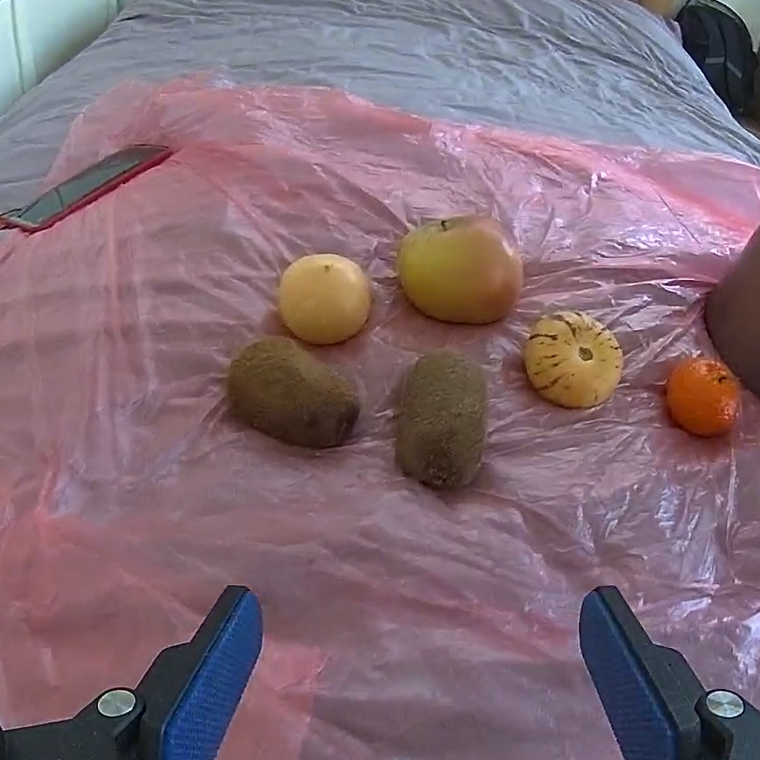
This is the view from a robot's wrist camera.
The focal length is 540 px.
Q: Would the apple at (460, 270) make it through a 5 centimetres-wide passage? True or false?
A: false
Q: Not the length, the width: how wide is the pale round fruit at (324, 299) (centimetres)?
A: 5 centimetres
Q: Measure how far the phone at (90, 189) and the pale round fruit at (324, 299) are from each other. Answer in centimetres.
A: 29 centimetres
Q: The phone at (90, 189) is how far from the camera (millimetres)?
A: 364 millimetres
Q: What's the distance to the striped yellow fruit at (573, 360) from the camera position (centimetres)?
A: 27 centimetres
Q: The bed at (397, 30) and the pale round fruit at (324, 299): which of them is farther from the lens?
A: the bed
